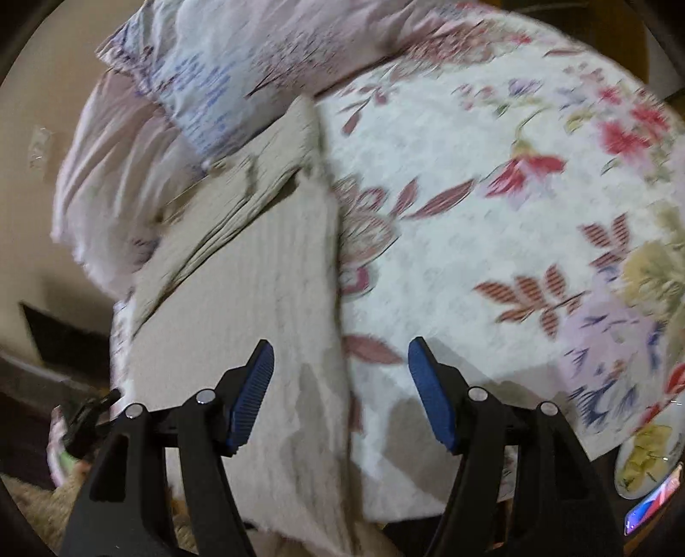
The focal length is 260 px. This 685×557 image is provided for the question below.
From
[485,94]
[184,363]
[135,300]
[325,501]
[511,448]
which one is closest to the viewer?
[511,448]

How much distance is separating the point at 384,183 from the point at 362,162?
3.4 cm

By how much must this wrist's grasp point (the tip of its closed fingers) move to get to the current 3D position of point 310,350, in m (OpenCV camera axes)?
(-0.019, 0.003, 0.013)

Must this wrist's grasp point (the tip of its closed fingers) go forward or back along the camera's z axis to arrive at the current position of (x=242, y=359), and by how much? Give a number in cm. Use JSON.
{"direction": "forward", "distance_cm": 4.6}

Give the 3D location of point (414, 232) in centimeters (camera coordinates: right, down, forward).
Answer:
(4.0, -2.5, 13.7)

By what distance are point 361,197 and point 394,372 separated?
0.371 ft

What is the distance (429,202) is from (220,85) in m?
0.314

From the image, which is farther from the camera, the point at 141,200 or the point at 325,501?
the point at 141,200

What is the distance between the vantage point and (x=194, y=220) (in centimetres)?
35.5

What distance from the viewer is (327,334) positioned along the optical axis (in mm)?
139

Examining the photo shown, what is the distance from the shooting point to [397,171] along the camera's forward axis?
159 mm

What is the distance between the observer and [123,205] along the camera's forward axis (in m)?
0.345

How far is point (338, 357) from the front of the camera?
132 mm

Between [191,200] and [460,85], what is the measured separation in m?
0.433

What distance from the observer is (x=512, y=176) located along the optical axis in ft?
0.364

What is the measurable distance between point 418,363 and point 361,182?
5.08 inches

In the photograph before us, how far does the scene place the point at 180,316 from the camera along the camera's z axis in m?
0.271

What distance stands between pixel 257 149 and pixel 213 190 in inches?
4.07

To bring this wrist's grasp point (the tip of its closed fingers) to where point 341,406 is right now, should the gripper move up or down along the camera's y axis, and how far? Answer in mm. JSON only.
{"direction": "down", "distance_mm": 28}

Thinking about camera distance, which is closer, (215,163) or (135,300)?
(215,163)

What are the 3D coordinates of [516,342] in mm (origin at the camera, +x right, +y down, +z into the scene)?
(72, 26, 89)

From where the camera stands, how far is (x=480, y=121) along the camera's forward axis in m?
0.134

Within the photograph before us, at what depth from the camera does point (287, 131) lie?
9.68 inches

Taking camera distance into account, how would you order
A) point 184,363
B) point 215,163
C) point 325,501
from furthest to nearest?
point 215,163 → point 184,363 → point 325,501

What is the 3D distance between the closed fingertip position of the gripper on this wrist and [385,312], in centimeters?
2.9

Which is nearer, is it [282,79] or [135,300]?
[282,79]

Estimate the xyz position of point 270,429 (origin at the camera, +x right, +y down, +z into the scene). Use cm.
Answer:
(-4.4, 9.4, 14.1)
